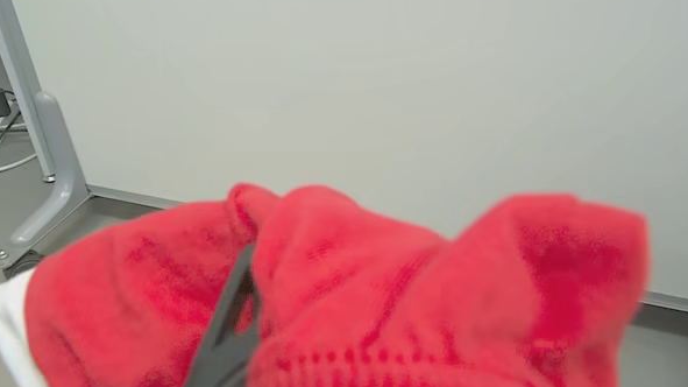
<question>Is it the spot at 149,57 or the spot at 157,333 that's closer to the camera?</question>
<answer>spot at 157,333</answer>
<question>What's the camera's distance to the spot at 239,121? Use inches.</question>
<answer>29.2</answer>
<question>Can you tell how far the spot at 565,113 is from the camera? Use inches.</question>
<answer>24.1</answer>
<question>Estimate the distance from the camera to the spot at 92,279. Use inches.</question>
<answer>3.9</answer>
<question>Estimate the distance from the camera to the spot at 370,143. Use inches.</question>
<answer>27.7</answer>
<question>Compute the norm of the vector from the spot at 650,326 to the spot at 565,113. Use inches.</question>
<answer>13.4</answer>
